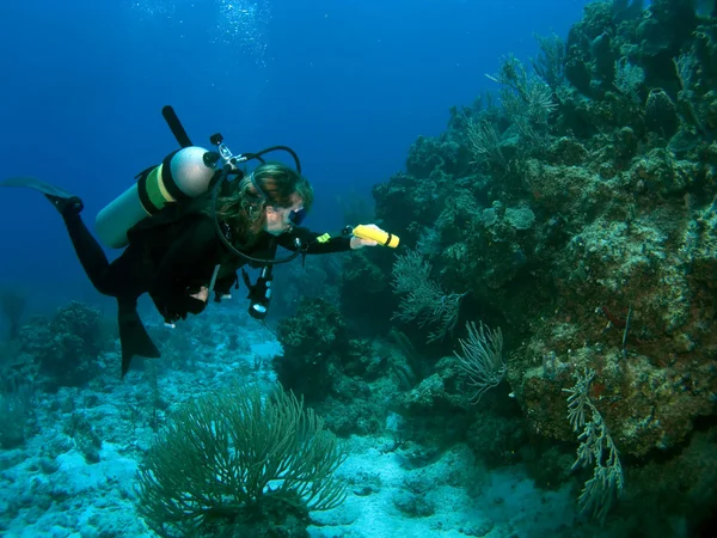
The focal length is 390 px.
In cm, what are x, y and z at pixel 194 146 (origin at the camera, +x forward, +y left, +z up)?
(373, 157, 117)

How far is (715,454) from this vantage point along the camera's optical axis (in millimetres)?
3104

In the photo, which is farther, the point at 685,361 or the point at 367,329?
the point at 367,329

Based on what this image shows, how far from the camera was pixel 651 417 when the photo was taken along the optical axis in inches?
126

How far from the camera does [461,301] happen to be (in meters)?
6.81

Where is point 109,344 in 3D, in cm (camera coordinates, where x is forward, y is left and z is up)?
(1324, 844, -257)

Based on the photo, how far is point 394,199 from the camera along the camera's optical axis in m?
10.5

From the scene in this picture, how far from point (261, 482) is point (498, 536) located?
263 cm

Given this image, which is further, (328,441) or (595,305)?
(328,441)

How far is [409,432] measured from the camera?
6.46 meters

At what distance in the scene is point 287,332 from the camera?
7.55 metres

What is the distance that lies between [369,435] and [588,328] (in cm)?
442

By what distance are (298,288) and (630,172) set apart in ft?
43.4

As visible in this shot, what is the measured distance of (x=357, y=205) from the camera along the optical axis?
17.9 meters

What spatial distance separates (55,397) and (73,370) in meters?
0.95

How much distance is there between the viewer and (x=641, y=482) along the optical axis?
3.41 metres

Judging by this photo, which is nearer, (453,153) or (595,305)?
(595,305)

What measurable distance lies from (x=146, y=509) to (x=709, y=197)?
6.58m

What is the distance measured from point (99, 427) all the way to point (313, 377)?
4.82 m

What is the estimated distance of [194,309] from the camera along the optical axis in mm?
3449

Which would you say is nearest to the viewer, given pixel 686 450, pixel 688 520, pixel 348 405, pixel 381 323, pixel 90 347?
pixel 688 520

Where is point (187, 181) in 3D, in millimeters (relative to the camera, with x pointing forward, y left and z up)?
(3479, 1527, 782)

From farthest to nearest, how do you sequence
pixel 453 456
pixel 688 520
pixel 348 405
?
1. pixel 348 405
2. pixel 453 456
3. pixel 688 520
